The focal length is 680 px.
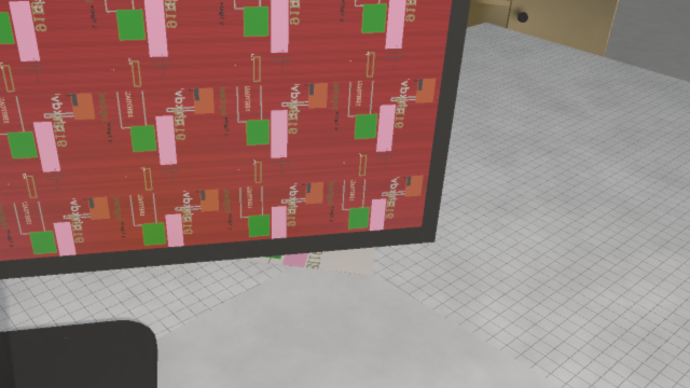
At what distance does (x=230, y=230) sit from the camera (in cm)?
33.4

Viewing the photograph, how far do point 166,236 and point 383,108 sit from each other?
0.396ft

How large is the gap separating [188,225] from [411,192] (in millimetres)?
112

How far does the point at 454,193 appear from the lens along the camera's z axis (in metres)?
0.648

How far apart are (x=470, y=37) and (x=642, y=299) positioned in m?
0.634

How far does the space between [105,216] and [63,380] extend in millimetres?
148

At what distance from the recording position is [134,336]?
1.444 feet

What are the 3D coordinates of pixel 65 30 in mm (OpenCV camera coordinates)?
(-112, -65, 268)

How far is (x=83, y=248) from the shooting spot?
0.320 meters

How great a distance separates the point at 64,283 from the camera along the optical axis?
49.9 cm

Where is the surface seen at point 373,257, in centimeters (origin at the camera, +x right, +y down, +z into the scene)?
(2.3, 5.1, 55.0)

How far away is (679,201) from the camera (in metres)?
0.658

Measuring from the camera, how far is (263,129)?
1.018 ft

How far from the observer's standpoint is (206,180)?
0.317 m

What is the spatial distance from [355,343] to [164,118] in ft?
0.756

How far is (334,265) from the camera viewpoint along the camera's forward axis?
53.7cm

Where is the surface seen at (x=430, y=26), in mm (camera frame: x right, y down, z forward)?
(37, -74, 304)
